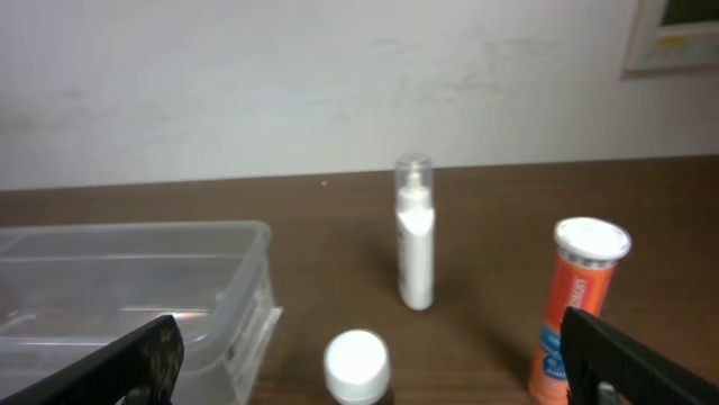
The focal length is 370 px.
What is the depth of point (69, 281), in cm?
37.2
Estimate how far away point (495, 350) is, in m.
0.297
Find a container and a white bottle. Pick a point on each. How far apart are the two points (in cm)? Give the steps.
Container: pixel (96, 277), depth ≈ 36.6 cm
White bottle: pixel (412, 173), depth ≈ 29.9 cm
Difference in the image plane ≈ 32.6 cm
Depth difference = 36.6 − 29.9 = 6.7 cm
Total distance = √(difference in the image plane² + depth difference²) = √(32.6² + 6.7²) = 33.3 cm
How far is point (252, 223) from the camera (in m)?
0.318
